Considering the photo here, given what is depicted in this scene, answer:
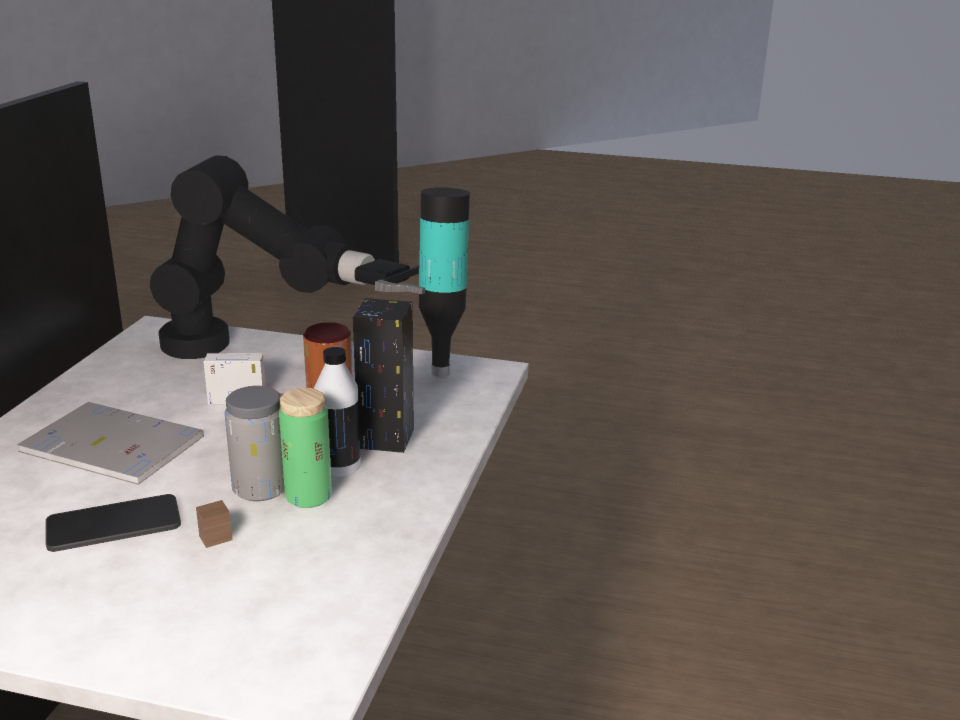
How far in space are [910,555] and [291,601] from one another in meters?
1.70

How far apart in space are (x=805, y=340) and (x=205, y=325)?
7.551 feet

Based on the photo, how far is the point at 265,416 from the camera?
1323 millimetres

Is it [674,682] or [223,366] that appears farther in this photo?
[674,682]

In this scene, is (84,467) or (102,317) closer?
(84,467)

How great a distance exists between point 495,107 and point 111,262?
12.737 ft

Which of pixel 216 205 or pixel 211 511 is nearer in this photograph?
pixel 211 511

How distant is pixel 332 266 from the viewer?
1722mm

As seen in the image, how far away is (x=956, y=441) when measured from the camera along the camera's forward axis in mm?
2864

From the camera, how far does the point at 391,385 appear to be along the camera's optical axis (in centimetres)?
144.9

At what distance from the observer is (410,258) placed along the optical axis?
412.7 cm

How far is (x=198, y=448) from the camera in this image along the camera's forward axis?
1.50 m

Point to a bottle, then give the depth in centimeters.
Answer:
[340,412], 139.0 centimeters

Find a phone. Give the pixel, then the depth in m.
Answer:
(111, 522), 1.309 m

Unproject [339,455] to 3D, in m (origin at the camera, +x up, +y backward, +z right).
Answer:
(-0.130, -1.417, -0.192)

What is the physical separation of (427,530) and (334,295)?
252.1 cm

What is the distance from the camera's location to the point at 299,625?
1151 millimetres

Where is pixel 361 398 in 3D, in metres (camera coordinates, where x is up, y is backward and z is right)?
(-0.054, -1.465, -0.167)

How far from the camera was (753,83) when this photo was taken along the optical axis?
642.0cm
